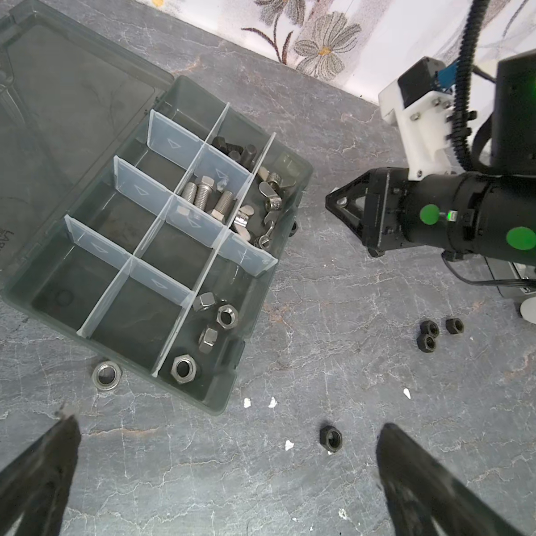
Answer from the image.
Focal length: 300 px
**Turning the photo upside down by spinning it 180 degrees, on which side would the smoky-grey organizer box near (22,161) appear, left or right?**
right

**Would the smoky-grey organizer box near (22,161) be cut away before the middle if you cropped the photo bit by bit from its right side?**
no

